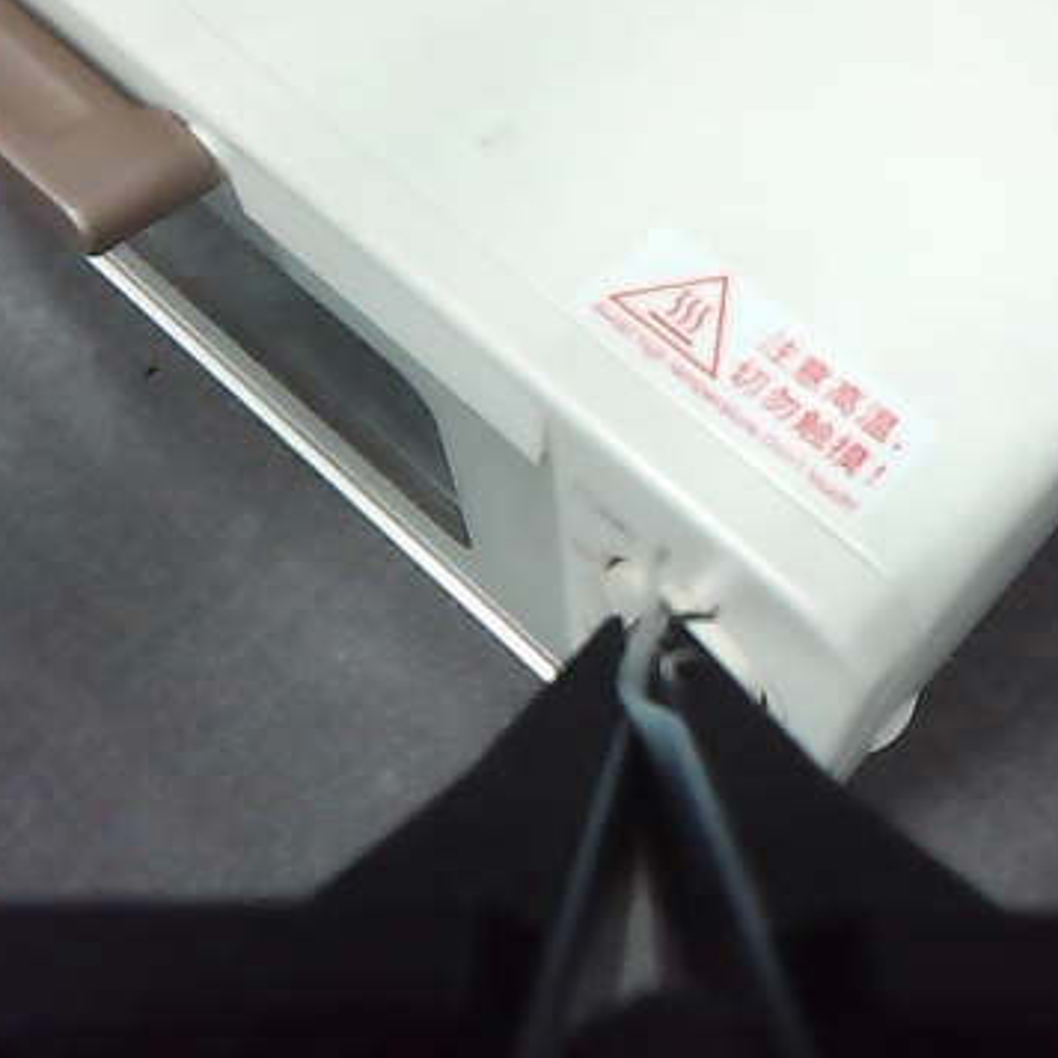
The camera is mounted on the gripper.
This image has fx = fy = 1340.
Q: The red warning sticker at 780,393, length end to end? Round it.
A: ~2 inches.
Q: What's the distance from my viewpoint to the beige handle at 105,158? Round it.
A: ~9 inches.
